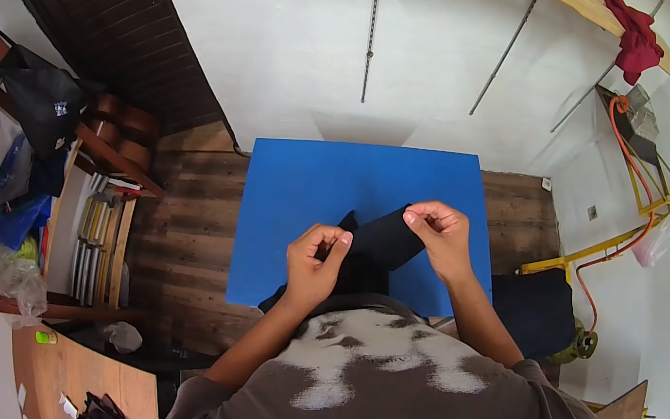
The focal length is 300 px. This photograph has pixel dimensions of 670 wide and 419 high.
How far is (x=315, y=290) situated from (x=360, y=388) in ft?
0.611

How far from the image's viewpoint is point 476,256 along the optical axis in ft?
2.483

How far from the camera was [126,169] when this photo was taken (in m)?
1.294

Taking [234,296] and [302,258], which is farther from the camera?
[234,296]

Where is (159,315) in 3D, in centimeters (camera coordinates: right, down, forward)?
(-100.8, 61.5, 142.2)

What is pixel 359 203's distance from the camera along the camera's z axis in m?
0.786

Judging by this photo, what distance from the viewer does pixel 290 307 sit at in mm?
418

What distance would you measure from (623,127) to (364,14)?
3.538 feet

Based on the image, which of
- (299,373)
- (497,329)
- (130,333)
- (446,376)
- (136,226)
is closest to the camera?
(446,376)

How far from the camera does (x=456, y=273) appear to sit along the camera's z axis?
0.408 meters

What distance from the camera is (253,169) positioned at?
80.0cm

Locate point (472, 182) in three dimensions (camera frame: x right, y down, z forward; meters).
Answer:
(0.409, -0.078, 0.820)

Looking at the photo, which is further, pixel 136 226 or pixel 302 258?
pixel 136 226

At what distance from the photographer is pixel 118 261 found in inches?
49.76

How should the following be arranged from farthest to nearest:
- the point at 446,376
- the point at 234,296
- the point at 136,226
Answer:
the point at 136,226 → the point at 234,296 → the point at 446,376

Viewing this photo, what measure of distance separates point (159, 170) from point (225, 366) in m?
1.729

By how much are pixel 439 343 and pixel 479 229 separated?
0.549 meters

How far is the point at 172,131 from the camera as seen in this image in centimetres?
176.7

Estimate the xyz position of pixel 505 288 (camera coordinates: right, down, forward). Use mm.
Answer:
(806, 379, 1214)

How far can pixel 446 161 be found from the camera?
86.5cm

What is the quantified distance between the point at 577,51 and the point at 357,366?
125.1 centimetres

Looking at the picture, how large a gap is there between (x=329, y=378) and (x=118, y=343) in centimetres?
145.9

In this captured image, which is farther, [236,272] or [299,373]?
[236,272]
